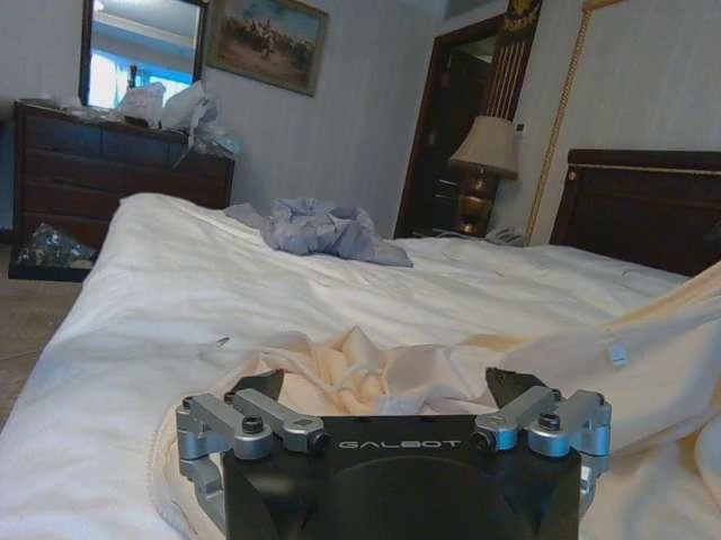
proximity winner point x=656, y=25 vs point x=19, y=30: point x=656, y=25
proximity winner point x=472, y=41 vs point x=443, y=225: point x=472, y=41
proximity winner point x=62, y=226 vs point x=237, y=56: point x=62, y=226
